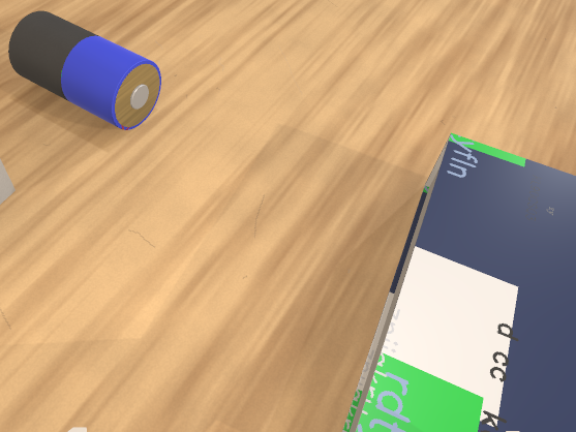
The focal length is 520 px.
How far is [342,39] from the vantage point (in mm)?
294

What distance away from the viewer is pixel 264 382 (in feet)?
0.568

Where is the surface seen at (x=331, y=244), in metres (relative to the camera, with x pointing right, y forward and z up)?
(0.017, 0.209, -0.011)

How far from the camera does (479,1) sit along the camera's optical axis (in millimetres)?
334

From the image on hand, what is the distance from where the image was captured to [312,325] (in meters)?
0.188

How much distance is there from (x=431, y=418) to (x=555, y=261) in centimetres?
7.2

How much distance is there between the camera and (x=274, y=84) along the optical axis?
0.264 metres

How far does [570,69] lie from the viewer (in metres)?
0.299

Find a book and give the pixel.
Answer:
[534,317]

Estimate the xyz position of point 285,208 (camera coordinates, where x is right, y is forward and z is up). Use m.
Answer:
(-0.001, 0.218, 0.003)

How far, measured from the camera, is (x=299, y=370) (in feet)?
0.581

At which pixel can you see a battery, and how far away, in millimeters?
(85, 69), 212 millimeters

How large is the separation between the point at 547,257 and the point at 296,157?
10.9 centimetres

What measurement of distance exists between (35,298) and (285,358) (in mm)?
91

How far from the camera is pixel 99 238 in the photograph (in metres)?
0.199
